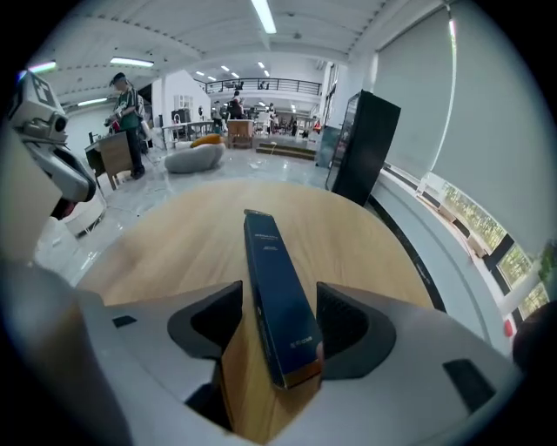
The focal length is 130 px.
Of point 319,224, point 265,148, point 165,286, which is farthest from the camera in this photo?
point 265,148

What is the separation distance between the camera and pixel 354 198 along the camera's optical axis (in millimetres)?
1208

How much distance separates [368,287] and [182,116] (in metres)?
5.454

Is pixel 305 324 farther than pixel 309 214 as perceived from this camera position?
No

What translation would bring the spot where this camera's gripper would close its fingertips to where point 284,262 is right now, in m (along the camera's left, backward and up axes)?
(-0.012, -0.009, 0.014)

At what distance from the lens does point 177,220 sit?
18.4cm

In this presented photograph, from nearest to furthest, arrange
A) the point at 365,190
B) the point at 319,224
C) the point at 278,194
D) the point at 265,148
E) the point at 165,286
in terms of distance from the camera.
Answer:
1. the point at 165,286
2. the point at 319,224
3. the point at 278,194
4. the point at 365,190
5. the point at 265,148

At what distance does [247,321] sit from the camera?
0.323 feet

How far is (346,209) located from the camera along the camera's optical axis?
275mm

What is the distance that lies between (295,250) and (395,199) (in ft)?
4.392

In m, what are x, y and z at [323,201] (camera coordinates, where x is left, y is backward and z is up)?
(-0.103, -0.288, 0.040)

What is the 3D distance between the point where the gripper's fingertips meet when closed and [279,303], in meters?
0.021

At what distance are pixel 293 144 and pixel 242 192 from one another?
365.2 cm

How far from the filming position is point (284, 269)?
111 millimetres

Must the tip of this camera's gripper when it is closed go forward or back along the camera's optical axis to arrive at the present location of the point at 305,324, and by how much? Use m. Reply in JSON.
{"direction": "back", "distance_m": 0.028}

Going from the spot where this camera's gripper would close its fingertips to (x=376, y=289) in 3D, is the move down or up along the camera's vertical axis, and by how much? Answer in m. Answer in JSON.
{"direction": "down", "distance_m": 0.034}

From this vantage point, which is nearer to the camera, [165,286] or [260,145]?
[165,286]

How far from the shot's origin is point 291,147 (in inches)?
116.93

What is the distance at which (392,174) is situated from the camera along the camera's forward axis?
4.183 ft

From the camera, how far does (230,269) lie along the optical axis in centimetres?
13.5

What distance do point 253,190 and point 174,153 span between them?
1799 millimetres

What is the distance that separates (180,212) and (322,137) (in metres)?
2.651

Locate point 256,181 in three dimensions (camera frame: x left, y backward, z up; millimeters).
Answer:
(57, -336, 99)

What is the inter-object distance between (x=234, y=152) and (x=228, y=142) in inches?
33.75

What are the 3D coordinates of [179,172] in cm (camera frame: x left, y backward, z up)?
(135.9, -151.0, 65.3)

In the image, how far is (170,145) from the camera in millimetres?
3246

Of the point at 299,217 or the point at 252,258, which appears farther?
the point at 299,217
